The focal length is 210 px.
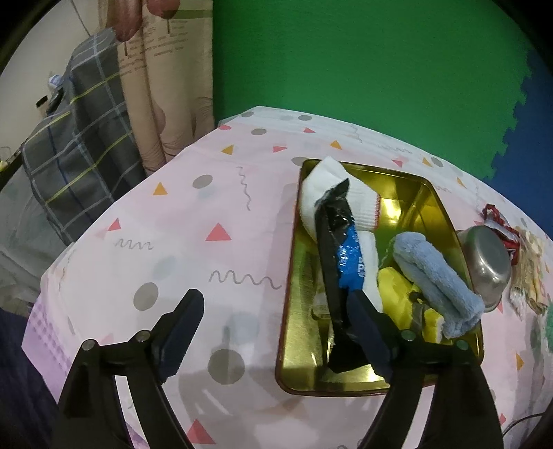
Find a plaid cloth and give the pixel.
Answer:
(73, 152)

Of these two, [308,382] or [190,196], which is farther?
[190,196]

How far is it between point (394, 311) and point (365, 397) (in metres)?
0.08

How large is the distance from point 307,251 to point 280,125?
1.036 ft

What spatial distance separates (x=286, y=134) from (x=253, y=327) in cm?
34.7

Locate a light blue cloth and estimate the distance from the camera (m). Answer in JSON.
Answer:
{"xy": [436, 280], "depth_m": 0.132}

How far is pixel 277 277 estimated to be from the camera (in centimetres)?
20.0

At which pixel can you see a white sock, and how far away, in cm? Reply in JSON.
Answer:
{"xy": [362, 201], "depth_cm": 21.1}

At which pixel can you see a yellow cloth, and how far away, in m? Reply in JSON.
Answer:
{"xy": [397, 290], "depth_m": 0.157}

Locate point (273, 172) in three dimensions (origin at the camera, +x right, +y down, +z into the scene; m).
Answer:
(-0.002, -0.090, 0.299)

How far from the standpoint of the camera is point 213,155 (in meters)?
0.34

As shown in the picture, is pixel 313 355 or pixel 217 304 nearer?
pixel 313 355

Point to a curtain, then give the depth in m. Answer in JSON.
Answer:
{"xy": [156, 83], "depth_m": 0.289}

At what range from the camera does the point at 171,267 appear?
205 mm

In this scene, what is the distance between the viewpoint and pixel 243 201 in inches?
10.35

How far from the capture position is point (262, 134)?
1.258ft

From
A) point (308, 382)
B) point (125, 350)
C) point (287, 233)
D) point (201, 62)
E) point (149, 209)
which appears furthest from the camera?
point (201, 62)

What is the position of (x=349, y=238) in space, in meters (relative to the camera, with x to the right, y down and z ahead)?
(0.059, 0.003, 0.162)

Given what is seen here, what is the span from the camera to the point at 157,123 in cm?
35.9

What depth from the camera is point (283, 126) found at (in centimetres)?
40.4

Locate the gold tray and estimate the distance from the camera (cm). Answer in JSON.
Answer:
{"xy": [301, 276], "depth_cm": 19.7}

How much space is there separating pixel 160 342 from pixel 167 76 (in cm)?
44.9

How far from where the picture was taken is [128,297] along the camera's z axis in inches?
7.12
